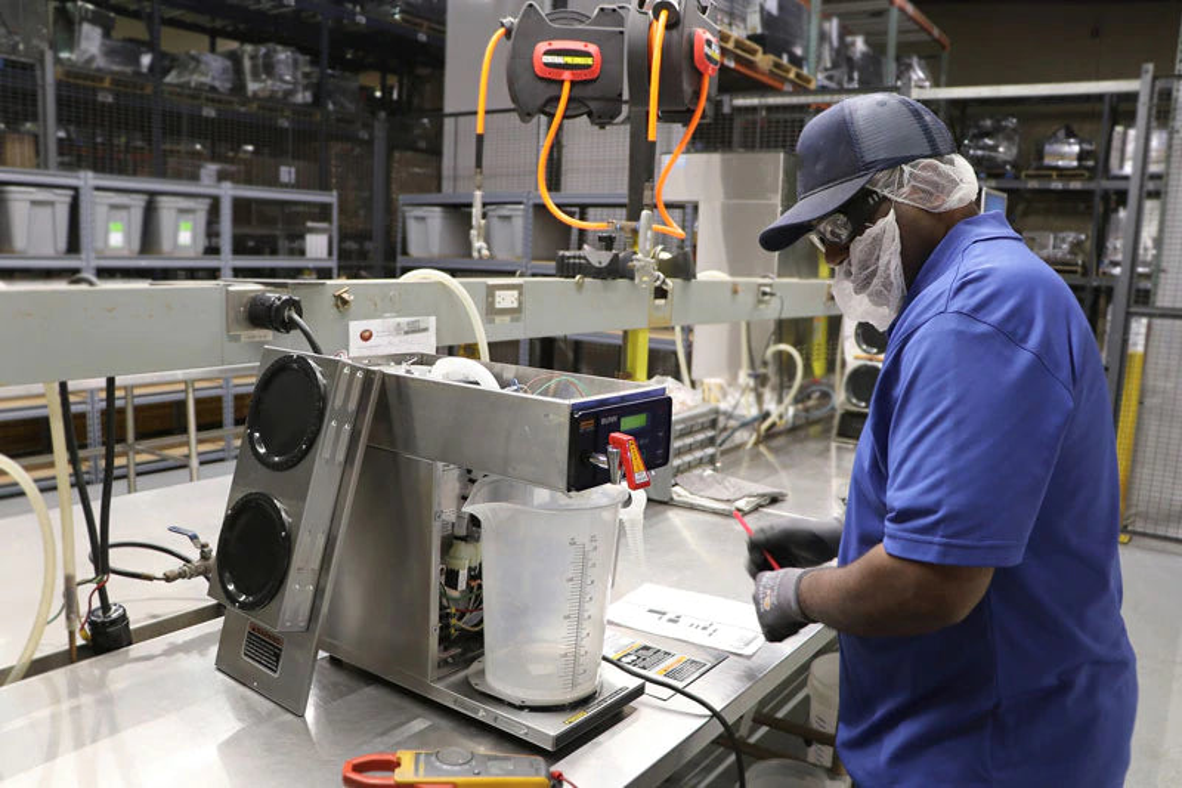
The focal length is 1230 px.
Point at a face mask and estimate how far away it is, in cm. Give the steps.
Position in the image: (872, 275)
Endpoints: (863, 321), (891, 209)
Size in the image = √((891 - 863)² + (321 - 209)²) = 115 px
Actual size ≈ 16.0 cm
Depth = focal length × actual size / size in the image = 1230 × 16.0 / 115 = 171.1 cm
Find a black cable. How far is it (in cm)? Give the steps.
Position in the image: (108, 484)
Endpoints: (102, 611), (111, 377)
Size in the image = √((111 - 102)² + (611 - 377)²) = 234 px
Actual size ≈ 34.0 cm
Depth = focal length × actual size / size in the image = 1230 × 34.0 / 234 = 178.7 cm
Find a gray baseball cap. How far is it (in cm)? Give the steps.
Position in the image: (854, 155)
Endpoints: (760, 234), (922, 105)
Size in the image = √((922 - 760)² + (234 - 105)²) = 207 px
Actual size ≈ 27.4 cm
Depth = focal length × actual size / size in the image = 1230 × 27.4 / 207 = 162.8 cm
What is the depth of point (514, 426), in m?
1.541
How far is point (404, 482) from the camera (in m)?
1.661
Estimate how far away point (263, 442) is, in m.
1.709
